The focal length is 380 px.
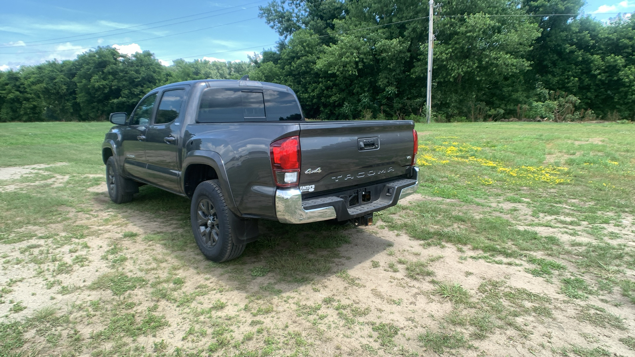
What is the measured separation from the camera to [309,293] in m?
3.38

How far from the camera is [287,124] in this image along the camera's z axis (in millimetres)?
3182

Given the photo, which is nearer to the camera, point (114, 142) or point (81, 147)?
point (114, 142)

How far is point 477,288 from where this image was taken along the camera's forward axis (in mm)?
3377

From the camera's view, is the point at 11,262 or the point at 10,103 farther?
the point at 10,103

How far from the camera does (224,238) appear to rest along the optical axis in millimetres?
3740

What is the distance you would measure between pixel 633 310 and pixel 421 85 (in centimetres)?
2950

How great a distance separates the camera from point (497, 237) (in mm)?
4539

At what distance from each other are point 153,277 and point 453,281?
284cm

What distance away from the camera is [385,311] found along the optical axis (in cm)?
307

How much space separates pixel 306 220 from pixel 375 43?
2953cm

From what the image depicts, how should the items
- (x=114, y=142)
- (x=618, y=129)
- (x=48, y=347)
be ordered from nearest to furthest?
(x=48, y=347) → (x=114, y=142) → (x=618, y=129)

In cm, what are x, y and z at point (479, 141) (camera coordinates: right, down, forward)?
(497, -115, 1167)

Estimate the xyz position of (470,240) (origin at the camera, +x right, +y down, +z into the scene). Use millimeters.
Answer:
(1784, 726, 4453)

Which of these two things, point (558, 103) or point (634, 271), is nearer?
point (634, 271)

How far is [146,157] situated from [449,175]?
5834mm

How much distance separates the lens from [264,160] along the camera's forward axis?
3.25 meters

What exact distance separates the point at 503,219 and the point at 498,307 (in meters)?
2.46

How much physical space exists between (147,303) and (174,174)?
1.75m

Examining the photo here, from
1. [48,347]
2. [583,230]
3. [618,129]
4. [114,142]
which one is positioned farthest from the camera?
[618,129]

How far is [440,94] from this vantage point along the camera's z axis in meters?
28.6

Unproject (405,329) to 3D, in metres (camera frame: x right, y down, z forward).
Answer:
(0.65, 1.12, 2.83)

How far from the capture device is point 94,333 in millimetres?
2781
